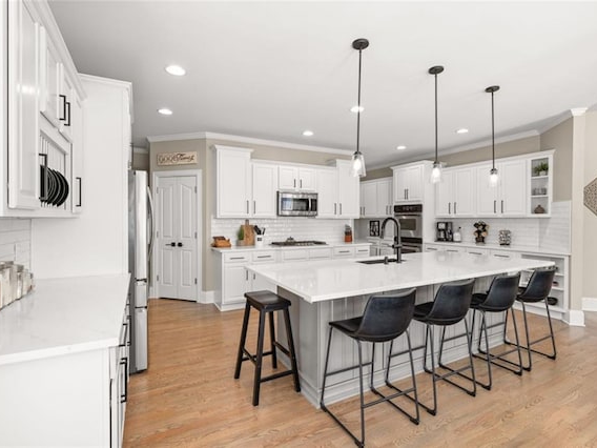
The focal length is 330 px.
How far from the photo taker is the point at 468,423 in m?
2.19

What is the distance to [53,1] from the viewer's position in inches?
83.1

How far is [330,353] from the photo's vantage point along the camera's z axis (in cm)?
246

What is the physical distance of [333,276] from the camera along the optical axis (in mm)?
2526

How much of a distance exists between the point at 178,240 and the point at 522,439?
16.5ft

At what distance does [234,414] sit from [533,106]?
15.0 feet

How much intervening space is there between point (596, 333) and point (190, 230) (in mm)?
5702

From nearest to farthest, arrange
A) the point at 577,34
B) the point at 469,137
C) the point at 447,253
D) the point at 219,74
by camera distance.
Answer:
the point at 577,34 → the point at 219,74 → the point at 447,253 → the point at 469,137

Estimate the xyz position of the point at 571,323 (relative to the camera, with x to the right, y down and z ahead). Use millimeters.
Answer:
(3491, 1271, 4082)

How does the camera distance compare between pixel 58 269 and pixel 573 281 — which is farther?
pixel 573 281

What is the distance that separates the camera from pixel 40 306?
1774mm

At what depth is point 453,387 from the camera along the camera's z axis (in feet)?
8.66

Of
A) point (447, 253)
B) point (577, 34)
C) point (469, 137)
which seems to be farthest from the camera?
point (469, 137)

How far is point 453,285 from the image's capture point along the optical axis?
234 cm

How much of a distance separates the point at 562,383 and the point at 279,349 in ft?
7.95

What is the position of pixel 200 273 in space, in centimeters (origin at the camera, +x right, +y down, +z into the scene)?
(-160, 81, 537)

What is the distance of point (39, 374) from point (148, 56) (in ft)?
8.23

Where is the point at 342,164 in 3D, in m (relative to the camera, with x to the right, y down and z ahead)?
(0.82, -1.11, 6.08)

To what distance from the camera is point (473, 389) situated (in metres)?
2.57

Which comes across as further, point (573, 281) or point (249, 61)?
point (573, 281)

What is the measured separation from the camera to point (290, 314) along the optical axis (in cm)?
284

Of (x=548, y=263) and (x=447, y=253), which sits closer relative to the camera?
(x=548, y=263)

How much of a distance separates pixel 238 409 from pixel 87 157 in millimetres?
2198
